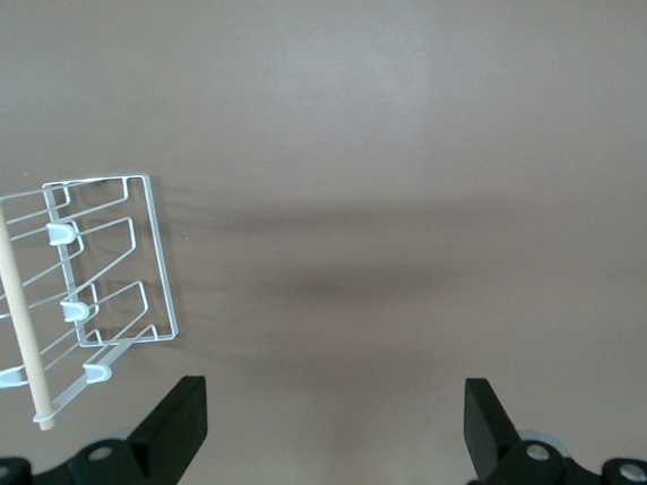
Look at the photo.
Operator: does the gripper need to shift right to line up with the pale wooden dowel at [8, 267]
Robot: no
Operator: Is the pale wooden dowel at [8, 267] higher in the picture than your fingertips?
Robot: yes
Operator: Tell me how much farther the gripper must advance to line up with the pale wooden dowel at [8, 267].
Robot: about 9.7 inches
